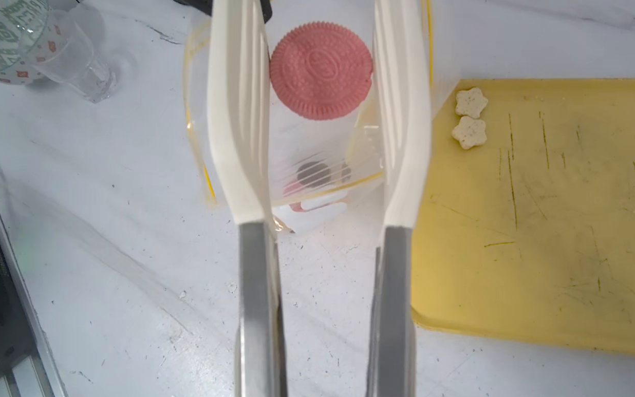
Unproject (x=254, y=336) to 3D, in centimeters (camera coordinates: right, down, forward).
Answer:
(-1.3, 2.7, 6.9)

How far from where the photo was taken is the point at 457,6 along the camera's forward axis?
39.0cm

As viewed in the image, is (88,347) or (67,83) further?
(67,83)

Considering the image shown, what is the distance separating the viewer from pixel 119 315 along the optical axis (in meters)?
0.325

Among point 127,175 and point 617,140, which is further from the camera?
point 127,175

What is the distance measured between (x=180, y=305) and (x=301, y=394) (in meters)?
0.137

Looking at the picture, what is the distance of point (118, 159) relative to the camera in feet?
1.270

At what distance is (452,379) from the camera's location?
260 millimetres

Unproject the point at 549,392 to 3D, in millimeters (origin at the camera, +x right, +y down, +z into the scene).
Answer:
(177, 138, 246)

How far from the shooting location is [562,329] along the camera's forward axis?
0.259 meters

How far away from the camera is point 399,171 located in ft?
0.259

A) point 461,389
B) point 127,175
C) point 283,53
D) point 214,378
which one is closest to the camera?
point 283,53

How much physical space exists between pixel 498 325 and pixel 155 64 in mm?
444

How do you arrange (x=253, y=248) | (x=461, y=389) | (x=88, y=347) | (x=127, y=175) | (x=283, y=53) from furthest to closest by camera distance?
(x=127, y=175), (x=88, y=347), (x=461, y=389), (x=283, y=53), (x=253, y=248)

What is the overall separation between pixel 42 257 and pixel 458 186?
420 mm

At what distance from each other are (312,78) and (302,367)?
0.225 meters

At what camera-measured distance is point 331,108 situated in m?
0.148

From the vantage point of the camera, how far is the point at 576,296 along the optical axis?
0.872 ft

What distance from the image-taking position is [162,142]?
0.386 meters

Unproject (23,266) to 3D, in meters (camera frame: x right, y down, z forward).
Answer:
(-0.303, 0.067, 0.360)

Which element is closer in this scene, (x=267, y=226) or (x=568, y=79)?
(x=267, y=226)

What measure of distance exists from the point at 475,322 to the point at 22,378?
1.362ft
